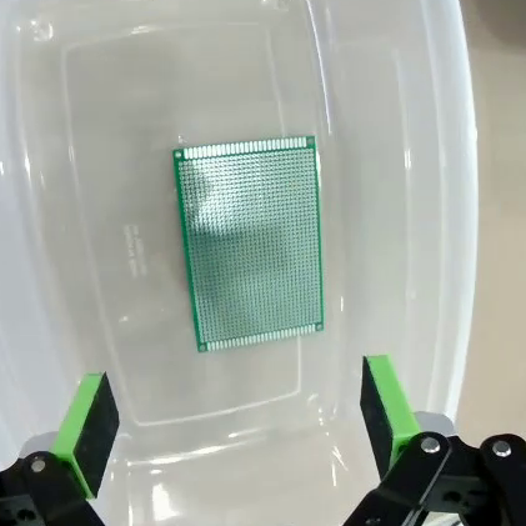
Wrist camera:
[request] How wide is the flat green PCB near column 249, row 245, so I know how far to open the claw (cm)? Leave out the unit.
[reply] 8.1
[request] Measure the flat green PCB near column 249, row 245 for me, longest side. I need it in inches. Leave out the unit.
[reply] 4.7
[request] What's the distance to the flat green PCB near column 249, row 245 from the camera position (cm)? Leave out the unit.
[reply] 25.7
